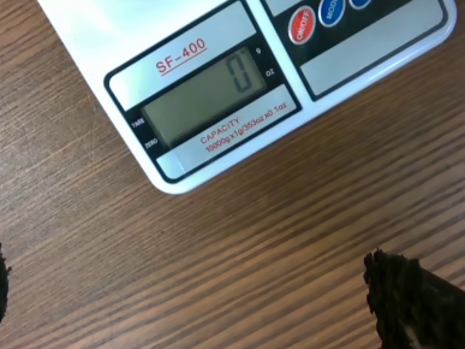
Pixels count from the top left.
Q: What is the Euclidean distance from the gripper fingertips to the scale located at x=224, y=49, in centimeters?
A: 10cm
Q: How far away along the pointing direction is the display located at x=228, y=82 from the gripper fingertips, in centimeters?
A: 9cm
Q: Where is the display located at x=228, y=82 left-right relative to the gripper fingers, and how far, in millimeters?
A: 14mm to the right
